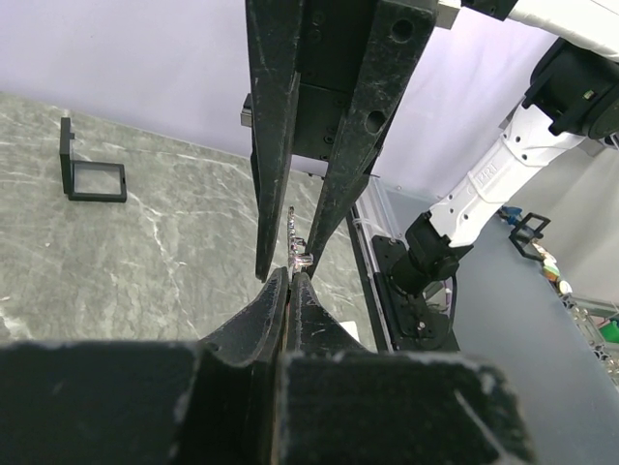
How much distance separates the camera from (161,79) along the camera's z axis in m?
0.625

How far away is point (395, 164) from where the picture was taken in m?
0.837

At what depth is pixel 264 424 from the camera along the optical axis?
0.062 m

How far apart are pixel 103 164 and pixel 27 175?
0.092 meters

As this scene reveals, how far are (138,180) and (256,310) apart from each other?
0.525m

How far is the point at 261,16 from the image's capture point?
0.132 meters

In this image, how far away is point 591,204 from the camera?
39.80 inches

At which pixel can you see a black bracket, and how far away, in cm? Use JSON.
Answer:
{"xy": [92, 174], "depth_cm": 52.7}

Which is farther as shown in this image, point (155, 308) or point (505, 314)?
point (505, 314)

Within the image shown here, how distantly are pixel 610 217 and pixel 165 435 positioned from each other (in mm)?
1286

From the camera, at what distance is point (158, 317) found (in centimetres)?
43.6

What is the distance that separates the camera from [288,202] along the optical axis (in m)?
0.669

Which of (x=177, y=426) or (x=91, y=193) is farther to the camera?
(x=91, y=193)

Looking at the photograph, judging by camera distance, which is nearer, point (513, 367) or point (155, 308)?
point (155, 308)

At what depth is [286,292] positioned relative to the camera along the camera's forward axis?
0.390 feet

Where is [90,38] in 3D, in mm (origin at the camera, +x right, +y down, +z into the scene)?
(-328, -296, 564)

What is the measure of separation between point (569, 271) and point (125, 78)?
3.909ft

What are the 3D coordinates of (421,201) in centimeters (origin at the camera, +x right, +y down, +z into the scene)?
(25.8, -7.5, 86.4)
